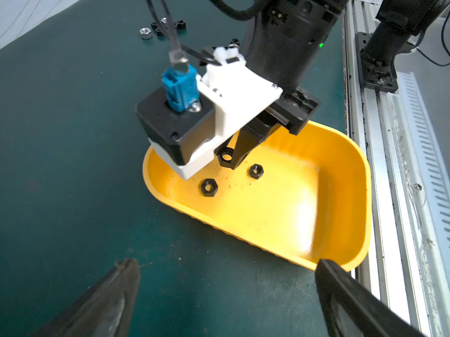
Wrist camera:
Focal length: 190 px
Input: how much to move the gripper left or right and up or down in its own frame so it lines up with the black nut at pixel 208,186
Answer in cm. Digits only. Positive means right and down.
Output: -2.6, 5.5
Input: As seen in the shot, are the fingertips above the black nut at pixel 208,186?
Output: no
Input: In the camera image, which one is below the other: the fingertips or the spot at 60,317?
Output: the spot at 60,317
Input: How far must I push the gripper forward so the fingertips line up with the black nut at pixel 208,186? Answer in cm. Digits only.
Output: 15.5
